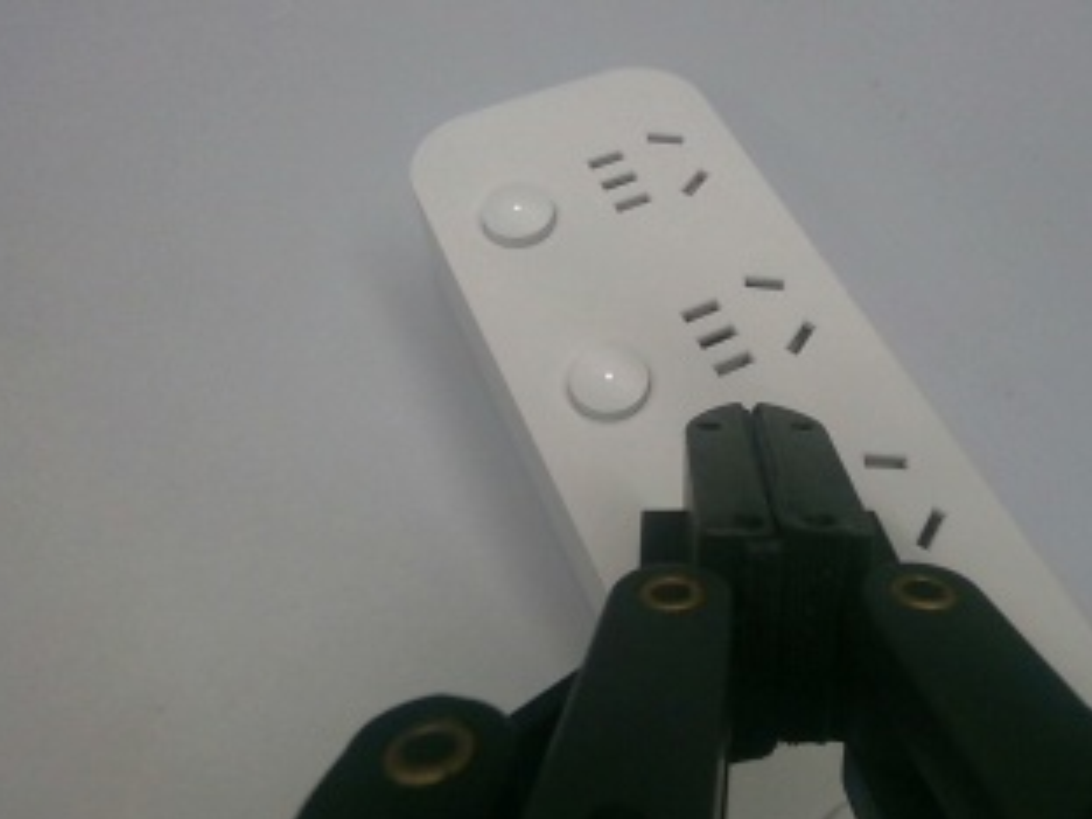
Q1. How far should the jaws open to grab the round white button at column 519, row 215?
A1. roughly 1.4 cm

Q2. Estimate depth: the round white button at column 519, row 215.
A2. roughly 14.7 cm

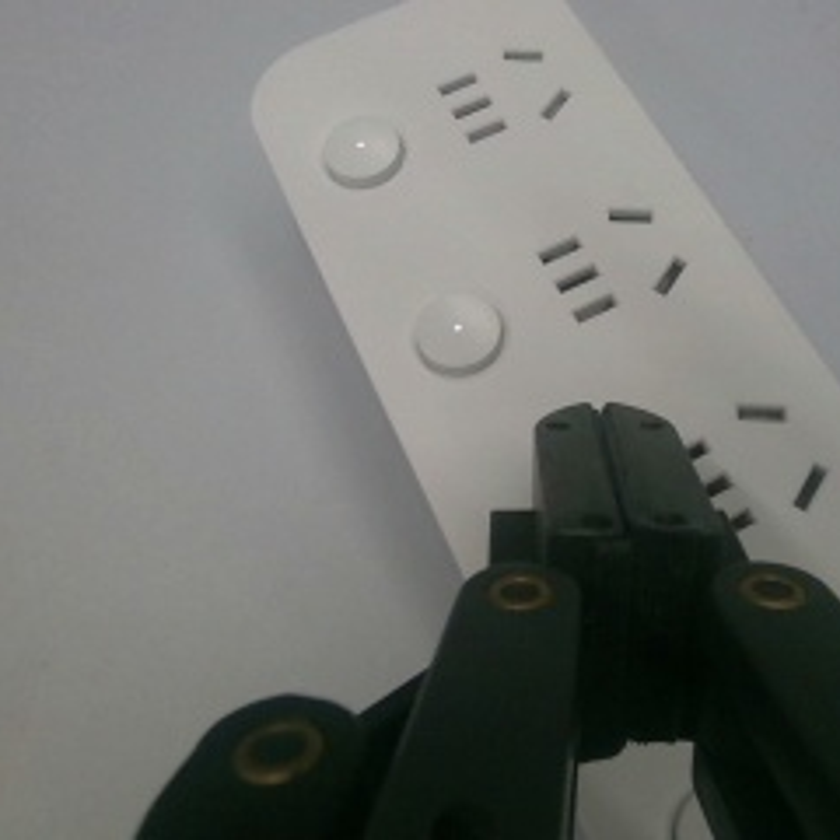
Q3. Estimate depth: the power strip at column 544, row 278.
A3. roughly 12.8 cm

